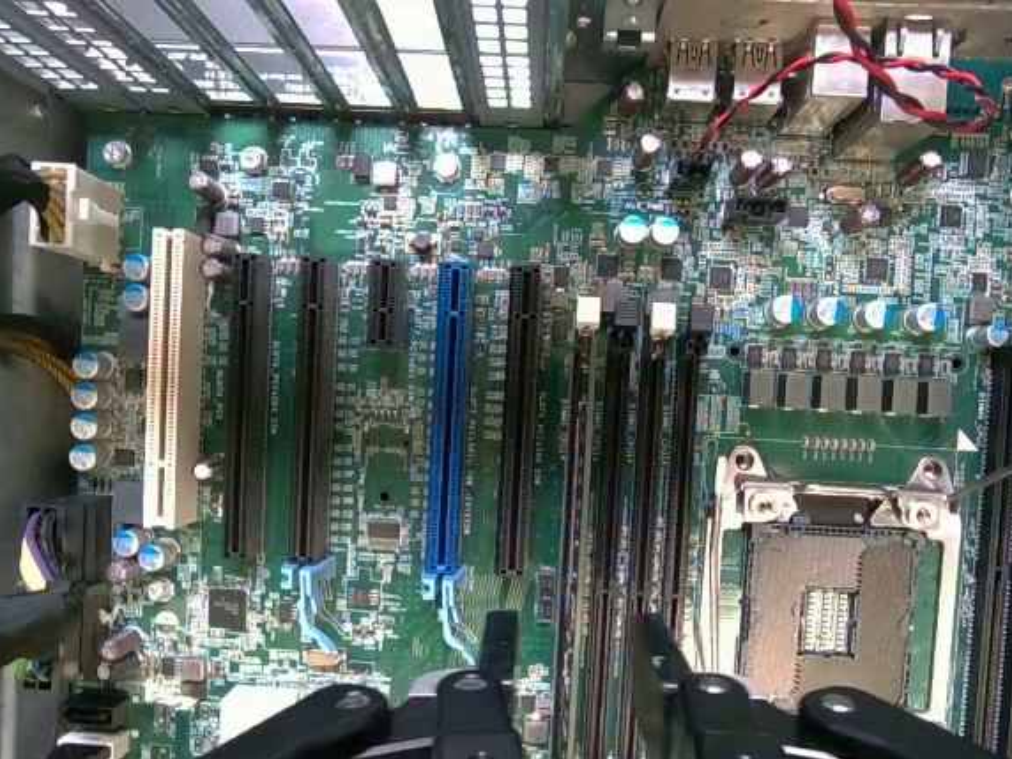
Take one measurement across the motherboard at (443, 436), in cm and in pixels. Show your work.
Actual size ~ 26.9 cm
Endpoints: (80, 419), (982, 463)
Apparent size = sqrt((982 - 80)**2 + (463 - 419)**2) = 903 px
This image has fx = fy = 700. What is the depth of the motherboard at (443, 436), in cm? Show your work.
Distance = focal length * actual size / apparent size = 700 * 26.9 / 903 = 20.9 cm
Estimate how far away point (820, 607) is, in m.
0.208
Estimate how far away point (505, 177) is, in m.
0.208
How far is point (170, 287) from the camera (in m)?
0.198
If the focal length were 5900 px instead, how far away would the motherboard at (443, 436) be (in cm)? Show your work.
Distance = focal length * actual size / apparent size = 5900 * 26.9 / 903 = 175.8 cm
